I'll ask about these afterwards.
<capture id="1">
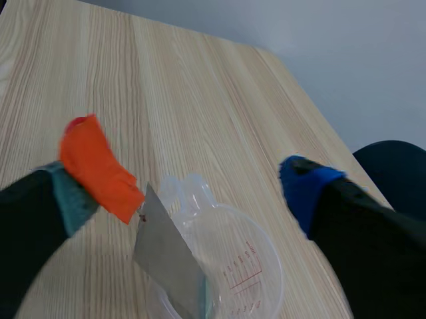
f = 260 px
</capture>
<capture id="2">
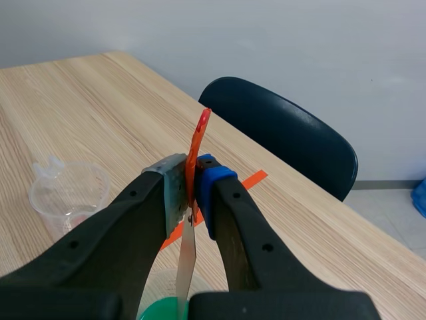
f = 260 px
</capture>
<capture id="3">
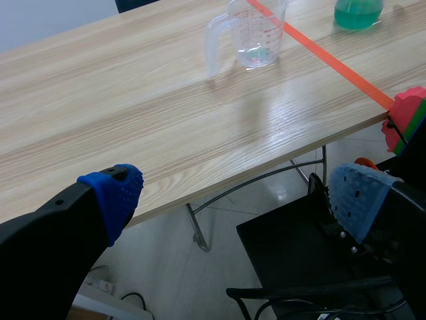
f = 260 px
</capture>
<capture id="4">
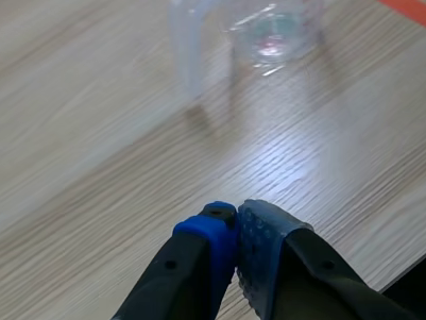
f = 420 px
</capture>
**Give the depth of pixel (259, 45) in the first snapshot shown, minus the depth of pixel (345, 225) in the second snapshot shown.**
24.2 centimetres.

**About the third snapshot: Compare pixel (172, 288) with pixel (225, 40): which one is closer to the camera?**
Pixel (225, 40).

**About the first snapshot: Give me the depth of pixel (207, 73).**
Around 51.2 centimetres.

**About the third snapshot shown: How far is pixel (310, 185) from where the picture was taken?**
Around 55.7 centimetres.

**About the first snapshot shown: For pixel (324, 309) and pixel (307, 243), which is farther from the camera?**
Pixel (307, 243).

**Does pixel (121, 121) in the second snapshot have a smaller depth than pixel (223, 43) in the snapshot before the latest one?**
Nope.

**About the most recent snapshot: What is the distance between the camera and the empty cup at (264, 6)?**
Around 29.4 centimetres.

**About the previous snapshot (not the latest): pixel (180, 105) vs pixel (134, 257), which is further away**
Pixel (134, 257).

